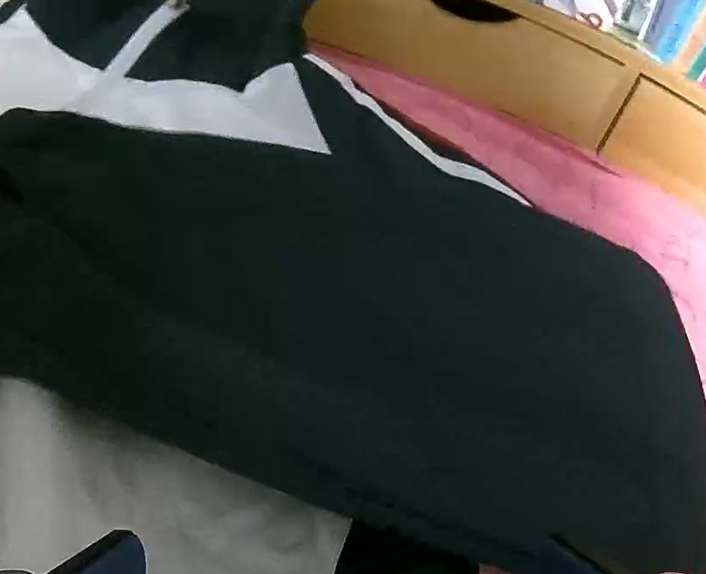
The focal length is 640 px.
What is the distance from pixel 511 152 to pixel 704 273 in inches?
5.86

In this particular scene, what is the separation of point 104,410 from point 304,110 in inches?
8.59

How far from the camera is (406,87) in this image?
1.447 feet

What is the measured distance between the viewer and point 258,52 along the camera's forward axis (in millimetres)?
389

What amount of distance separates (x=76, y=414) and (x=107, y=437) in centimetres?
1.4

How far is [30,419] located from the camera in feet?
0.629

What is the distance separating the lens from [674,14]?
0.418m

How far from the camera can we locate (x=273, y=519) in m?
0.193

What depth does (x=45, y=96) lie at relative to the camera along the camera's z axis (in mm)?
323

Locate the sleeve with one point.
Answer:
(313, 326)

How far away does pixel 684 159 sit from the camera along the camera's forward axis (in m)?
0.450

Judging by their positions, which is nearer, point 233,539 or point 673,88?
point 233,539

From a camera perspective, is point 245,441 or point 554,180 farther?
point 554,180

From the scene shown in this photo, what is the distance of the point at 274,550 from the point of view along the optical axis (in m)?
0.185

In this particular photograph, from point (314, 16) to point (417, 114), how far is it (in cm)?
11.0

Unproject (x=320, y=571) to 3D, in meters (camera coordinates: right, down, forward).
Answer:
(-0.009, 0.082, 0.184)

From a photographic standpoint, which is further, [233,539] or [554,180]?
[554,180]

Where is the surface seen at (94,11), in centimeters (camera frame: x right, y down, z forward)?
(-16.1, -17.9, 38.2)
